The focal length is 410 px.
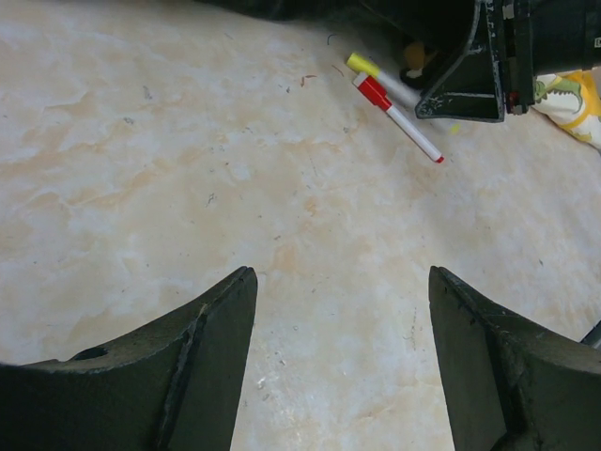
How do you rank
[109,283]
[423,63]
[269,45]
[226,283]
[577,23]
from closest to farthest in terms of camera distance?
1. [226,283]
2. [109,283]
3. [577,23]
4. [269,45]
5. [423,63]

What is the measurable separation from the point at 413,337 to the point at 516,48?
8.59 inches

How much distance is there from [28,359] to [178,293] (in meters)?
0.07

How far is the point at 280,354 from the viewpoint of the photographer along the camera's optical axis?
0.24 metres

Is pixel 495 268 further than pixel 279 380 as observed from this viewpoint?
Yes

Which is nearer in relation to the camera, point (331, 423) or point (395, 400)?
point (331, 423)

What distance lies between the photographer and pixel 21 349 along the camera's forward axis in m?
0.20

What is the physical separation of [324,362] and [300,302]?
0.04 m

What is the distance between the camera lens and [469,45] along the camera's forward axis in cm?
28.1

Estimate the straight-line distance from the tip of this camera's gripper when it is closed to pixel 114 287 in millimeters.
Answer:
135

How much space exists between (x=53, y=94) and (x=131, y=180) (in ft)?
0.22

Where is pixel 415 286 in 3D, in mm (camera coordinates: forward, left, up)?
(310, -90, -47)

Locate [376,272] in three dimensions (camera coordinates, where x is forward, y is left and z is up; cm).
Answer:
(29.8, -5.7, -3.5)

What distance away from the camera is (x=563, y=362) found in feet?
0.20

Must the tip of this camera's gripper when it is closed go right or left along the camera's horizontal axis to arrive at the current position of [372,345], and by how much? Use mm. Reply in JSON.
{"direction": "right", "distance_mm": 34}

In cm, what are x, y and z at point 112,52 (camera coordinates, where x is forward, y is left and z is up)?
(27.5, 12.1, 11.2)

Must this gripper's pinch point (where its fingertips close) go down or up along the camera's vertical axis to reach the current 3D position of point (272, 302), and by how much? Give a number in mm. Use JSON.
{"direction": "down", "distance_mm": 28}

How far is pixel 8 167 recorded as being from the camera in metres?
0.22

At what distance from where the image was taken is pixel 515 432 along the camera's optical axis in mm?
71

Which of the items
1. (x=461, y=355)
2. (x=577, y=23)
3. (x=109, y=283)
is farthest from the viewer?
(x=577, y=23)

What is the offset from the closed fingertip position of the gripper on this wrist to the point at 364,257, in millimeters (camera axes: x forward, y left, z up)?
(151, -33, -5)

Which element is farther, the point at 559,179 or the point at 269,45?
the point at 559,179

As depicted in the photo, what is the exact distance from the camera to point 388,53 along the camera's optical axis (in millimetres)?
409

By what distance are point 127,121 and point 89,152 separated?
31mm

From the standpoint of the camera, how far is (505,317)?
93 millimetres

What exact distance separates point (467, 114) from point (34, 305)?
0.33 metres

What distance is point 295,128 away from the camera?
12.52 inches
